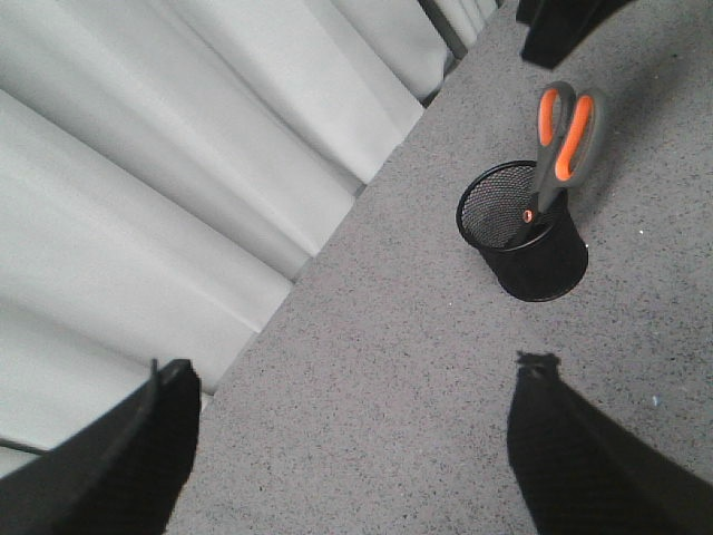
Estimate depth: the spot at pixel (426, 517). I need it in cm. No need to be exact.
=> 44
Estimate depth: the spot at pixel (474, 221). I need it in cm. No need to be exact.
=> 48
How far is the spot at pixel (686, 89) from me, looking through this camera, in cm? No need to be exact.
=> 53
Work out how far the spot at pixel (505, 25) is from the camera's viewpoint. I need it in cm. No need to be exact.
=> 71
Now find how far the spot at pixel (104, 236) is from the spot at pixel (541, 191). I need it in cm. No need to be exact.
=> 37
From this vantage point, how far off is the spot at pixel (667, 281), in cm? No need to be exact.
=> 44
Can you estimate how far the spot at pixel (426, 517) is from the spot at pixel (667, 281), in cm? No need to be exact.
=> 27
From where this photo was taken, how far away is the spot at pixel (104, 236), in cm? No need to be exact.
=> 49
